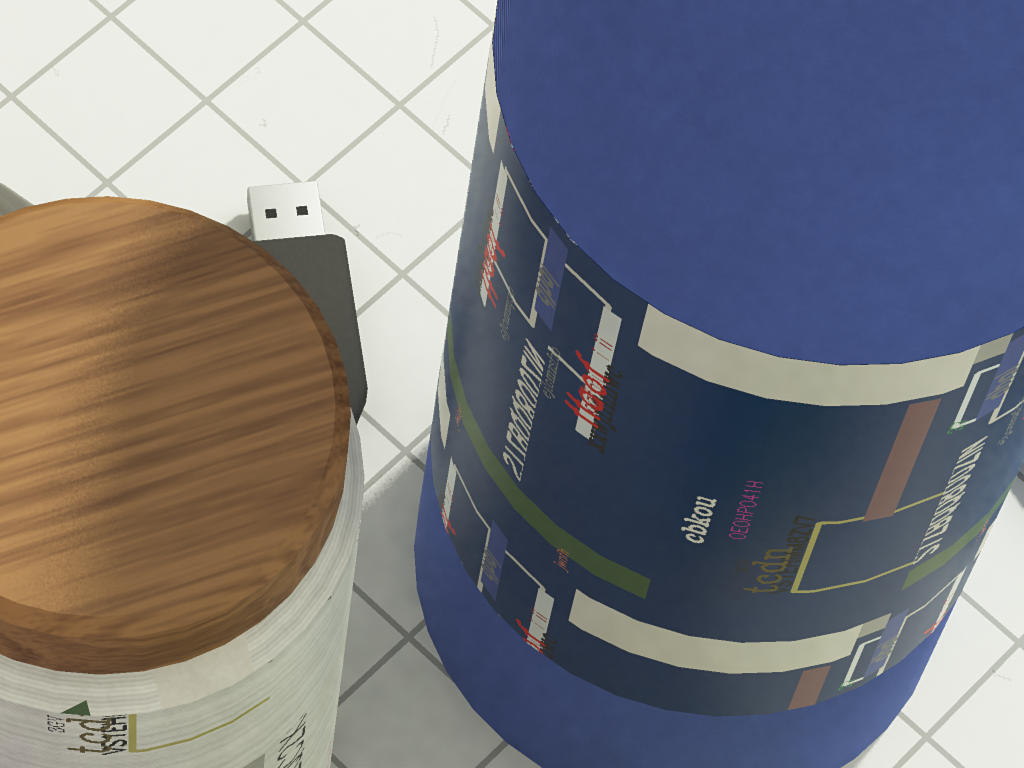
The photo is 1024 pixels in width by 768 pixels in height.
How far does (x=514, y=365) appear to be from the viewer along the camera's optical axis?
0.522 meters

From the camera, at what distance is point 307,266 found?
64.2cm

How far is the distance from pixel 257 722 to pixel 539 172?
0.263 ft

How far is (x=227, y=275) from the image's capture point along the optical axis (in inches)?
18.92

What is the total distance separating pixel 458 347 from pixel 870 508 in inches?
2.69

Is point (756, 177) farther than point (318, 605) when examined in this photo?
No

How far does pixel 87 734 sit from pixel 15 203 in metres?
0.136

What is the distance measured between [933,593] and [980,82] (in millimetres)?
160

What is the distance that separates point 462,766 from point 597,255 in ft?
0.515

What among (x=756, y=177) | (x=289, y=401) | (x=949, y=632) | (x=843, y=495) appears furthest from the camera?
(x=949, y=632)

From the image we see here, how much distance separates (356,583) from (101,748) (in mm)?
147

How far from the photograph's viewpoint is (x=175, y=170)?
0.660 meters

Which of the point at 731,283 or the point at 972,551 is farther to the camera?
the point at 972,551

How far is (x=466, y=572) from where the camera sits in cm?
58.7

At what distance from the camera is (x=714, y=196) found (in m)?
0.450

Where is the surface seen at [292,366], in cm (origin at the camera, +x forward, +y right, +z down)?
(47.6, -2.7, -0.2)

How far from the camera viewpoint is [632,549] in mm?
536

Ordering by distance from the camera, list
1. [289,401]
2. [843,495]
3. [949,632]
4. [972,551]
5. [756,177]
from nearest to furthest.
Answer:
[756,177]
[289,401]
[843,495]
[972,551]
[949,632]

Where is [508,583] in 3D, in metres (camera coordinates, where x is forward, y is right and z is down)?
(0.572, -0.001, 0.030)

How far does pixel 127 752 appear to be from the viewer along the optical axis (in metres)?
0.485

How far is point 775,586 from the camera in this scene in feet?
1.761

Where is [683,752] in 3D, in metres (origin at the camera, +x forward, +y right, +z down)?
(0.593, 0.026, 0.057)

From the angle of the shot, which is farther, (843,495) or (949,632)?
(949,632)
